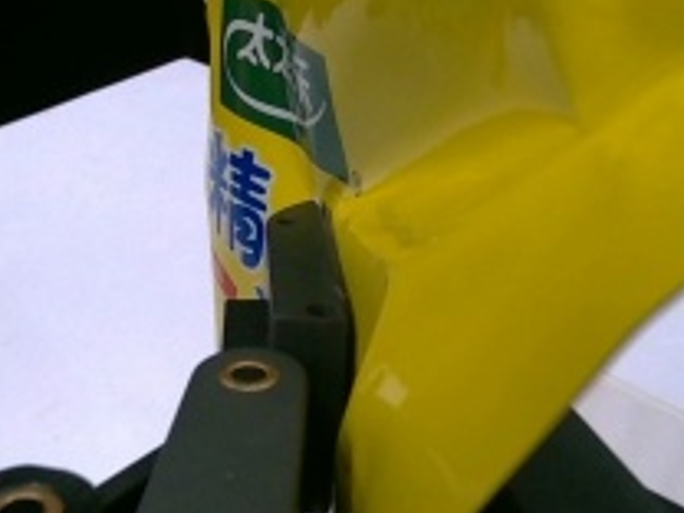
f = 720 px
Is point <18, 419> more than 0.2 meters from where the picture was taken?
Yes
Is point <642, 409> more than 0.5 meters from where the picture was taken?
No
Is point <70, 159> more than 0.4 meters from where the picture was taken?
Yes
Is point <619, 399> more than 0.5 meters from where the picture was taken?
No
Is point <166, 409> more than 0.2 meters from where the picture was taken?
Yes
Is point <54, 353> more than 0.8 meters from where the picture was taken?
No
